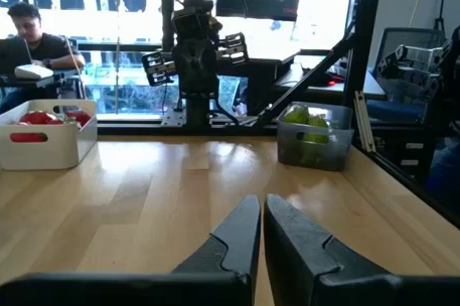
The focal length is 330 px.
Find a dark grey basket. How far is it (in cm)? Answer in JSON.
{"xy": [321, 156], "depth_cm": 59.8}
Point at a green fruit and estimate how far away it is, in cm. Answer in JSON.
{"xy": [296, 116], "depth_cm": 65.8}
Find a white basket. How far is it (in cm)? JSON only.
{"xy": [56, 153], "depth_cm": 55.6}
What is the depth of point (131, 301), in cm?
3.4
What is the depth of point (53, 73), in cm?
223.6
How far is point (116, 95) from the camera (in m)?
3.426
